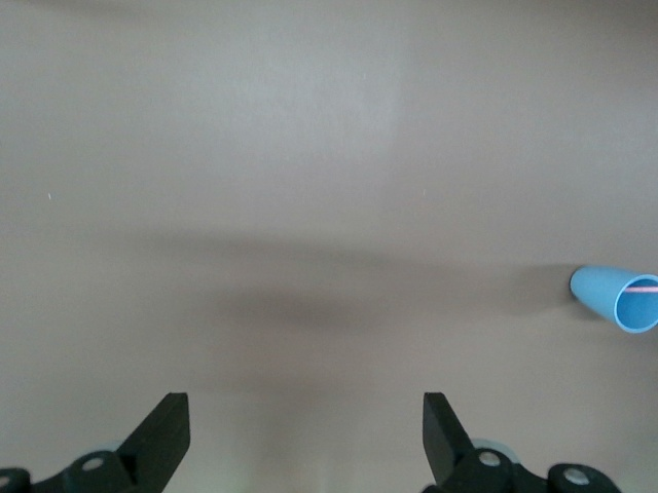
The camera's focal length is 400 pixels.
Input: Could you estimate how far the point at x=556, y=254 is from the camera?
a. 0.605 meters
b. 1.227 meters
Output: a
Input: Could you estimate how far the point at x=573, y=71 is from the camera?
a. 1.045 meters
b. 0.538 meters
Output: b
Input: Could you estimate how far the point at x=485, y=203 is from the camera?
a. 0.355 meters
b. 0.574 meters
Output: b
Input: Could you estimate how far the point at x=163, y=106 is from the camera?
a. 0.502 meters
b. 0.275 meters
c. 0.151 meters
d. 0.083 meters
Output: a
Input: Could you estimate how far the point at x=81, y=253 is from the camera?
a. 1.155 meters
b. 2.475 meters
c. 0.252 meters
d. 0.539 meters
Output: d
